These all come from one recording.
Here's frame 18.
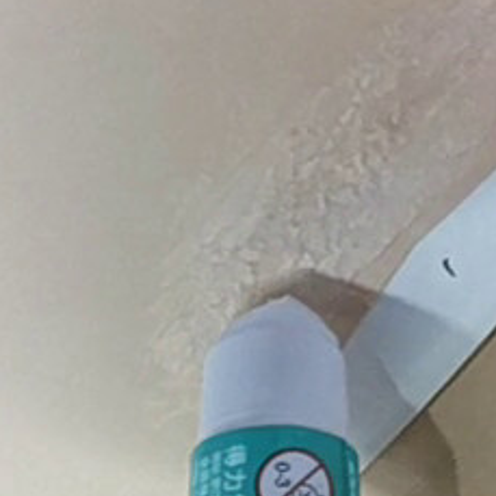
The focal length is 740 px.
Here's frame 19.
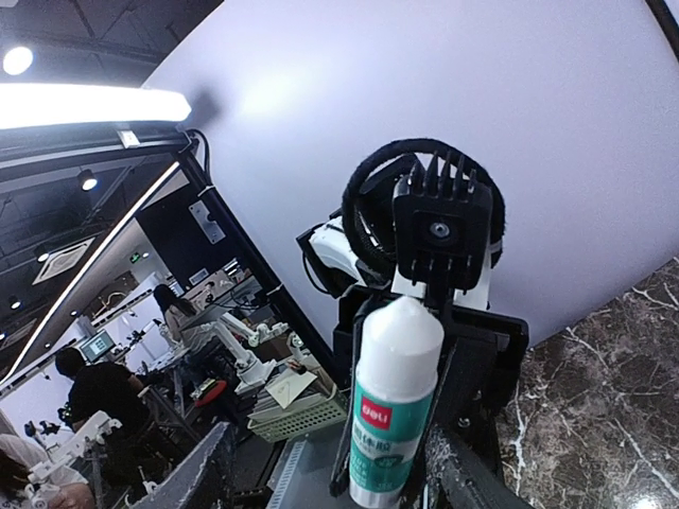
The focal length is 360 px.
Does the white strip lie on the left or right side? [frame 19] Left.
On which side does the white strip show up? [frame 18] Right.
